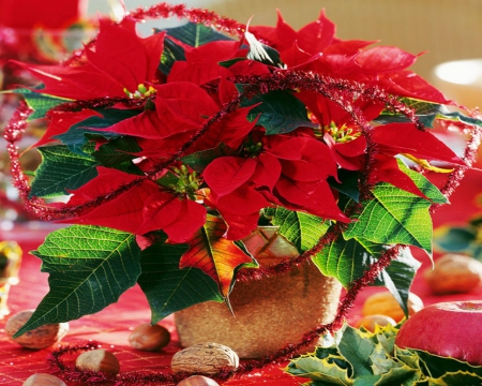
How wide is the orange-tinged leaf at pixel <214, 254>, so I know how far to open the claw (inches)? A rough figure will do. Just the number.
2
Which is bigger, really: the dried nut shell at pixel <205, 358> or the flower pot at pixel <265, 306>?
flower pot
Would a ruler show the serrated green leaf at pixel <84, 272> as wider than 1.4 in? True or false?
true
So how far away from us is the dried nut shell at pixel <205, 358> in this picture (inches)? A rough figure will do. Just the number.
28
